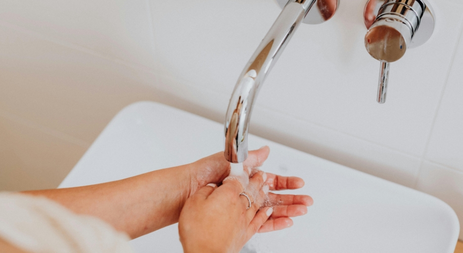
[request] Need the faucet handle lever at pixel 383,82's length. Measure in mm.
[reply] About 45 millimeters, I think.
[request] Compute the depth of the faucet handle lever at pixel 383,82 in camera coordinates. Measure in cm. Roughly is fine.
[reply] 67 centimeters.
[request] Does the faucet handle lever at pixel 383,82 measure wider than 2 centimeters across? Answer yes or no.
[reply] no
